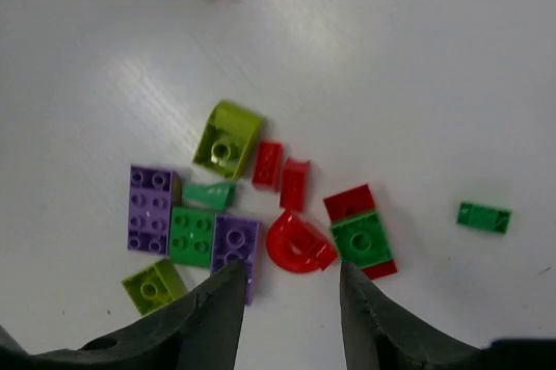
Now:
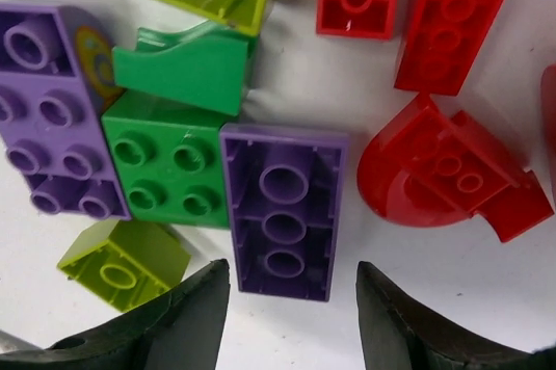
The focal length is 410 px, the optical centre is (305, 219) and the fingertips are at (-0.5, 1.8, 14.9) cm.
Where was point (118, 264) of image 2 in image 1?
[153, 282]
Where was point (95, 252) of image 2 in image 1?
[145, 272]
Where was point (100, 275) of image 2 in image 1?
[140, 290]
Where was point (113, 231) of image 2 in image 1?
[157, 261]
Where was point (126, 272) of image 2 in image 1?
[154, 288]
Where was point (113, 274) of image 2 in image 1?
[147, 289]
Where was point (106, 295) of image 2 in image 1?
[138, 302]
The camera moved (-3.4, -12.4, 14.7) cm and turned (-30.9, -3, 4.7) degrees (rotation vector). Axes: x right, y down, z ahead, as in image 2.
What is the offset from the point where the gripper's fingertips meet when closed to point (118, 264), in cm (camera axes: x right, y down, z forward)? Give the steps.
Match in image 1: (153, 282)
Lens distortion: small
With the camera's turn undone = (153, 282) rotated by (30.9, 3, -4.7) degrees = (166, 66)
Disparity in y = 66 − 264 = -198 px
Pixels from centre = 66 − 219 = -153 px
Depth = (focal length × move down − pixels from centre × move ahead) / disparity = (410 × (-12.4) − (-153) × 14.7) / (-198) = (-5084 − (-2249.1)) / (-198) = -2834.9 / (-198) = 14.3 cm
Right of the camera = (x − centre x) × depth / focal length = (118 − 305) × 14.3 / 410 = -6.5 cm
Down from the camera = (y − centre y) × depth / focal length = (264 − 219) × 14.3 / 410 = 1.6 cm
Offset = (right, down, depth) − fingertips = (-6.5, 1.6, 14.3) − (-0.5, 1.8, 14.9) = (-6.0, -0.2, -0.6) cm
Would closing now pinch that exact spot? no
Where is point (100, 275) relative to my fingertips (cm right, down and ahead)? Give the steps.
Match in image 1: (140, 290)
Lens distortion: small
With the camera's turn undone = (140, 290) rotated by (30.9, 3, -4.7) degrees = (155, 75)
Disparity in y = 75 − 275 = -200 px
Pixels from centre = 75 − 219 = -144 px
Depth = (focal length × move down − pixels from centre × move ahead) / disparity = (410 × (-12.4) − (-144) × 14.7) / (-200) = (-5084 − (-2116.8)) / (-200) = -2967.2 / (-200) = 14.8 cm
Right of the camera = (x − centre x) × depth / focal length = (100 − 305) × 14.8 / 410 = -7.4 cm
Down from the camera = (y − centre y) × depth / focal length = (275 − 219) × 14.8 / 410 = 2.0 cm
Offset = (right, down, depth) − fingertips = (-7.4, 2.0, 14.8) − (-0.5, 1.8, 14.9) = (-6.9, 0.2, -0.1) cm
Would closing now pinch that exact spot? no
